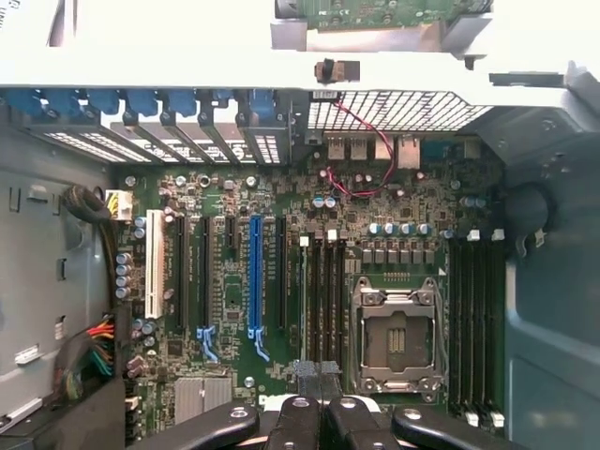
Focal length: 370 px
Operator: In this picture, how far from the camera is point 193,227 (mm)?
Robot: 308mm
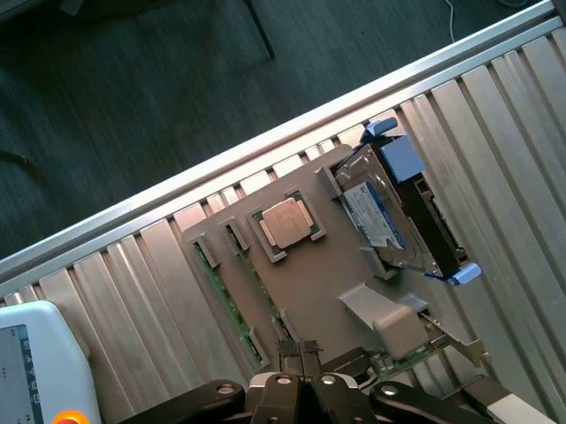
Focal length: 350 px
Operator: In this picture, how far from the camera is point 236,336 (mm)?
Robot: 371mm
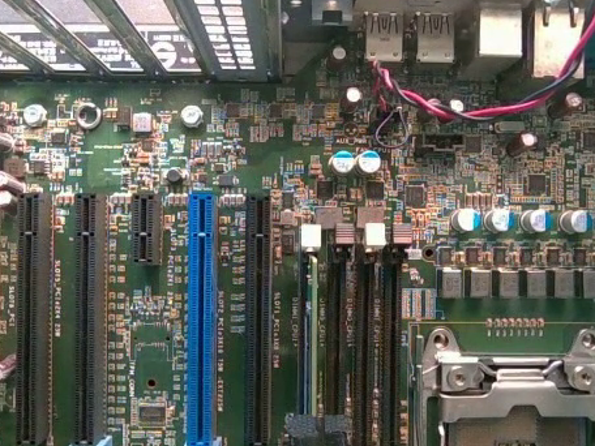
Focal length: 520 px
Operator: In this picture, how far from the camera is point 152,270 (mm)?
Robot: 192mm
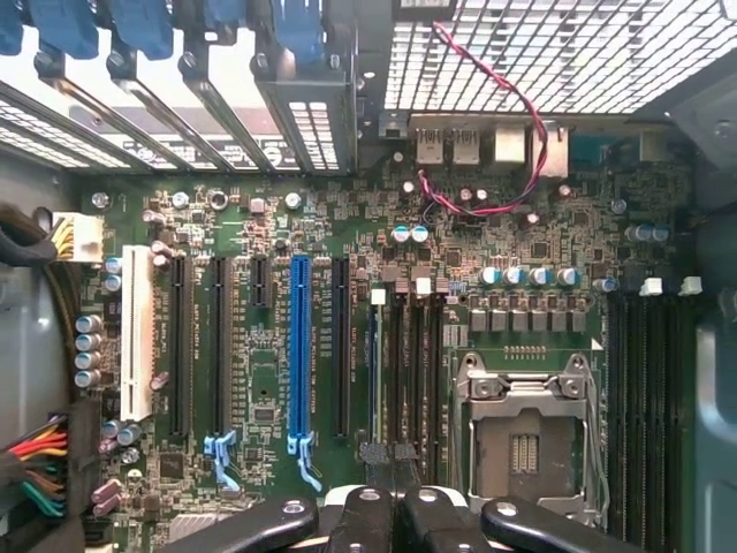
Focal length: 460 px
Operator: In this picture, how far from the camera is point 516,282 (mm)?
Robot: 231mm
